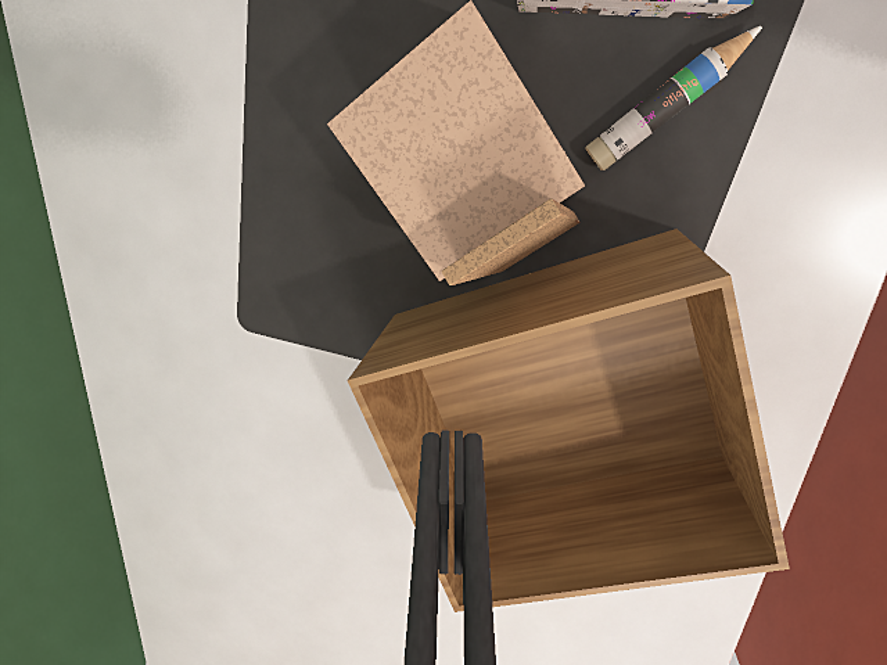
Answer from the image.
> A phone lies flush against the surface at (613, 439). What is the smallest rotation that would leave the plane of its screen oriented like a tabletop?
0 degrees
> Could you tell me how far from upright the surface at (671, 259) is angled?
0 degrees
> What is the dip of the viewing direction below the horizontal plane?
66 degrees
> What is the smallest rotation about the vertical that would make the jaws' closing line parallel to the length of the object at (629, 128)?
41 degrees
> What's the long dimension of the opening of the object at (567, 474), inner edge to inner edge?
18.4 centimeters
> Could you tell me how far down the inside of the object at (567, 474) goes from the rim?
9.9 centimeters
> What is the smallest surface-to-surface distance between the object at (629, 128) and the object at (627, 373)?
4.9 centimeters
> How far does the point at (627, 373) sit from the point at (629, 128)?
15.9 centimeters
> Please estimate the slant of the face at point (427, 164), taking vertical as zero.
90 degrees
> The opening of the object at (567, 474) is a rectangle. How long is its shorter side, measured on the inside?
16.2 centimeters
